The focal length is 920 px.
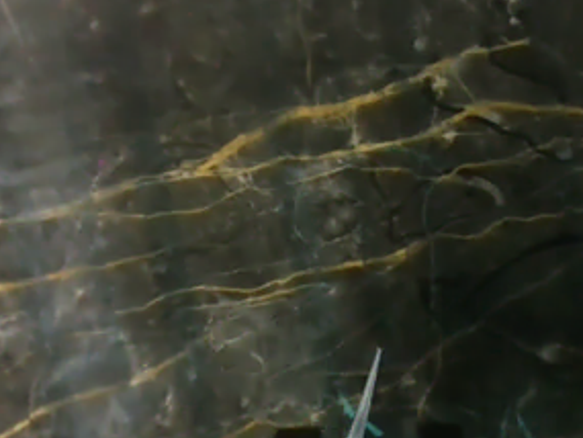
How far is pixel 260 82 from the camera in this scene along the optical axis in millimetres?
262

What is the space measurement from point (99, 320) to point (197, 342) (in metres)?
0.029

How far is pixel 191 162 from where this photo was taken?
0.266m

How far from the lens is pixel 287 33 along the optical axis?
0.260 m

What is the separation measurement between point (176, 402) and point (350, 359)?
5.2 centimetres

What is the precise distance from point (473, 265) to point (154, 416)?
102 millimetres

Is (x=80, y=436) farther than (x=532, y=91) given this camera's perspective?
Yes

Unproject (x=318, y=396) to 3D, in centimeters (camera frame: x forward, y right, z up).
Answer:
(27.2, 0.8, -5.1)

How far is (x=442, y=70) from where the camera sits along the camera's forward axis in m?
0.257

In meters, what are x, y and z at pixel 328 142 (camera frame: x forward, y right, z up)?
(0.262, 0.010, 0.022)

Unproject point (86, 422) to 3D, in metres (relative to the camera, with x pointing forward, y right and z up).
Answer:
(0.278, -0.059, -0.059)

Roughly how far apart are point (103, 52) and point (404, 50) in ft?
0.277

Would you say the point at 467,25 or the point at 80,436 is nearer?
the point at 467,25

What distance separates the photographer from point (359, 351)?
0.269 m

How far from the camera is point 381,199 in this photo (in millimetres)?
263

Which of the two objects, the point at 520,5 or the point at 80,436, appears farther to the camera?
the point at 80,436

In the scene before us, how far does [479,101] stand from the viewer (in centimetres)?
25.7

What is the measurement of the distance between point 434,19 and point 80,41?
9.9cm

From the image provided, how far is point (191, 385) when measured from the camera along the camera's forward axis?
274mm

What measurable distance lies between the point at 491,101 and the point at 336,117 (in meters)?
0.044

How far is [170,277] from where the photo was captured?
0.271 metres
